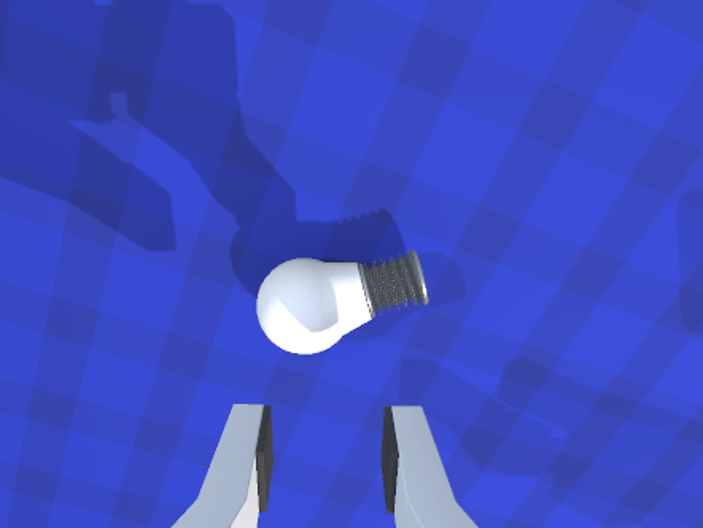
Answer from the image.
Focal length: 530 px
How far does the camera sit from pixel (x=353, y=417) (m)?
About 0.192 m

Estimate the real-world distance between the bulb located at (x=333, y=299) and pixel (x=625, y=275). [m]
About 0.098 m

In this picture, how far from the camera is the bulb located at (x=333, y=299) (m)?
About 0.146 m

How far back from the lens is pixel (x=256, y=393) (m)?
About 0.186 m

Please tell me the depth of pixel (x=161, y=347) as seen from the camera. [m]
About 0.176 m

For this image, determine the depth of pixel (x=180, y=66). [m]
About 0.142 m

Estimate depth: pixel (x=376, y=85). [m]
About 0.148 m

